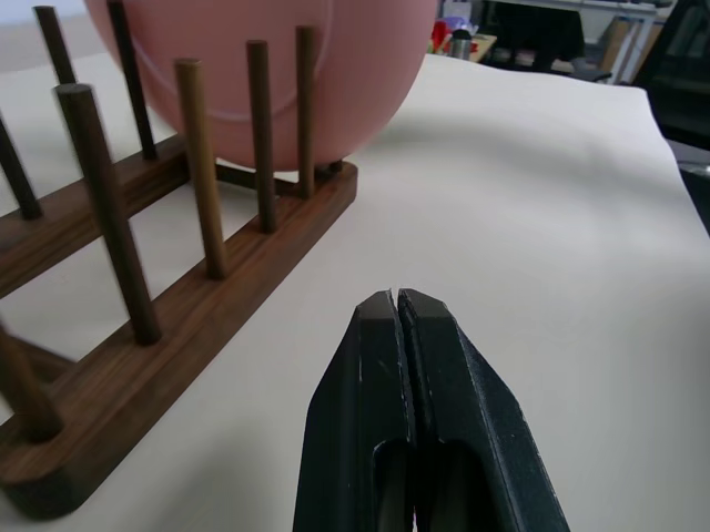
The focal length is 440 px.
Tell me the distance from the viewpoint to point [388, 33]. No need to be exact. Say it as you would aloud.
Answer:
One hundred ninety-one millimetres
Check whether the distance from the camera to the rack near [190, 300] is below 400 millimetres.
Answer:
Yes
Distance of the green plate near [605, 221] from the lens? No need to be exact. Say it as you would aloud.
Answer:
Can't see any green plate
